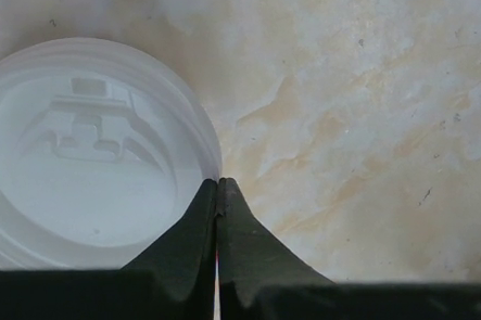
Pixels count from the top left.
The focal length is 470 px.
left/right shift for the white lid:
Left: 2 inches.
